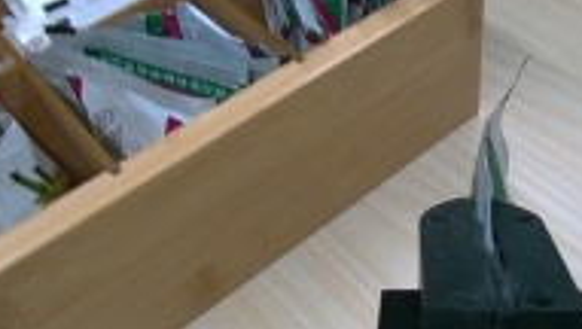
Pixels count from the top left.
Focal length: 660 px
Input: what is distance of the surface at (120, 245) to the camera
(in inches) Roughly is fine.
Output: around 8 inches
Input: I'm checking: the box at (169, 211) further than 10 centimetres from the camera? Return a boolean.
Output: true
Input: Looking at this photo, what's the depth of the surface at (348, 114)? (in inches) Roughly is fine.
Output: around 10 inches
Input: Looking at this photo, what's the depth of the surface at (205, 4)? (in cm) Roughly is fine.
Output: around 28 centimetres
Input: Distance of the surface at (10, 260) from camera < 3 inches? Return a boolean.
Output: false
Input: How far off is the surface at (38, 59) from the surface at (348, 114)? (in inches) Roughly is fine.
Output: around 4 inches
